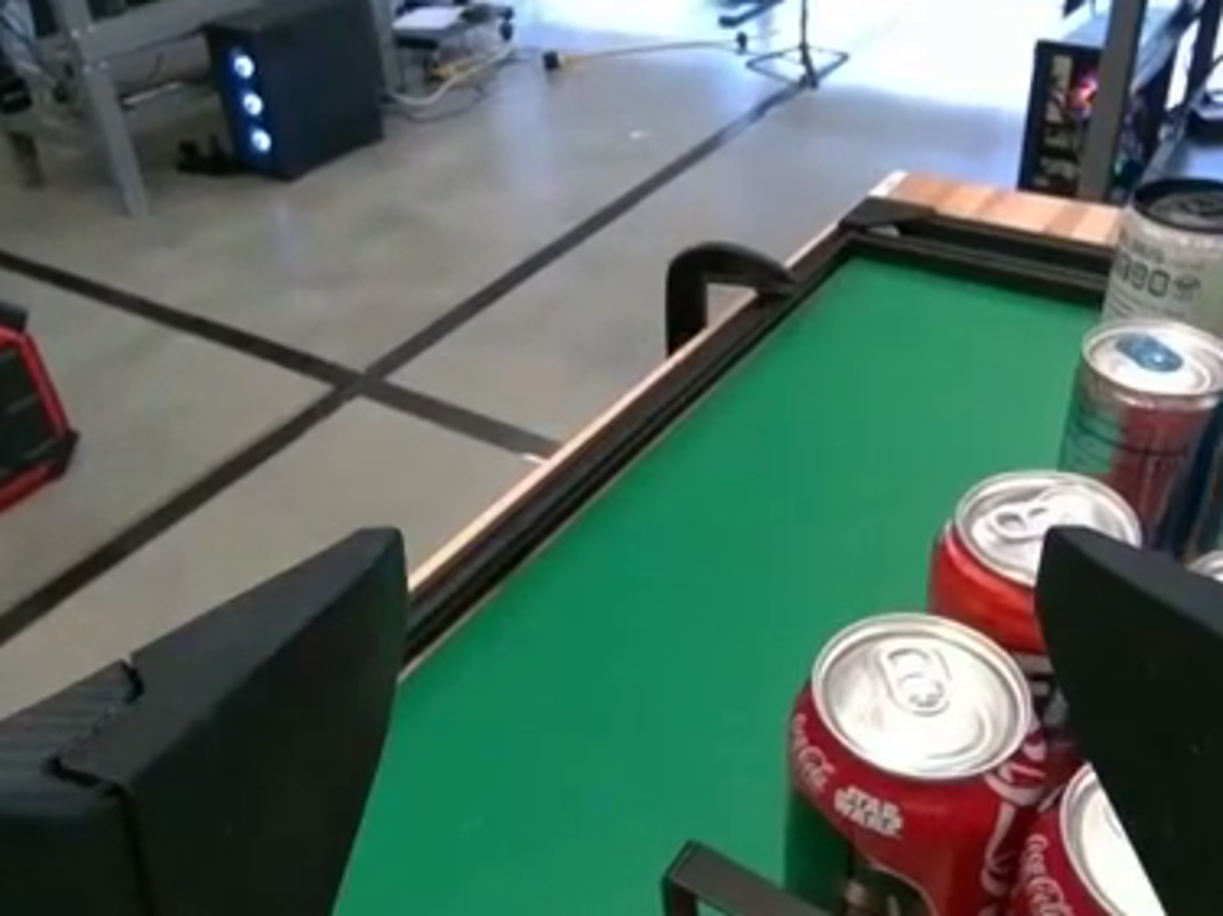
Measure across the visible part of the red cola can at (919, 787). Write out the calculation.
Physical size: about 6.0 cm
Edges: (791, 746), (1030, 823)
Size in the image = sqrt((1030 - 791)^2 + (823 - 746)^2) = 251 px
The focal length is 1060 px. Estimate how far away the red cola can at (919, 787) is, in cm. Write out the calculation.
Distance = focal length * physical size / size in the image = 1060 * 6.0 / 251 = 25.3 cm
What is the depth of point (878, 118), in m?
3.690
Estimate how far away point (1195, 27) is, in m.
3.022
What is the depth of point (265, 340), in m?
2.710
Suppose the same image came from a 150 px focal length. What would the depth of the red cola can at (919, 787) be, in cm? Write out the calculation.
Distance = focal length * physical size / size in the image = 150 * 6.0 / 251 = 3.6 cm
